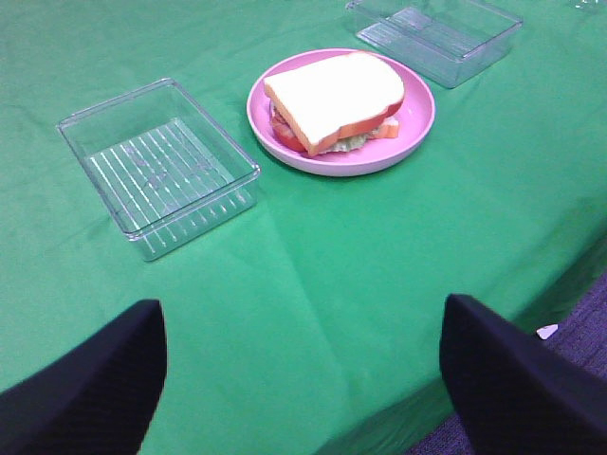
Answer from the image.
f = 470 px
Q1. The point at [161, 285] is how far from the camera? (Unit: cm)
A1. 41

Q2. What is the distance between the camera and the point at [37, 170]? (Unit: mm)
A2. 510

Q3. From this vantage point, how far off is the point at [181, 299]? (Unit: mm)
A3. 403

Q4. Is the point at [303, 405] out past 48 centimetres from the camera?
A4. no

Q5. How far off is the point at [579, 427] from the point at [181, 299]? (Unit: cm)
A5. 37

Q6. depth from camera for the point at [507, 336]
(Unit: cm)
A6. 9

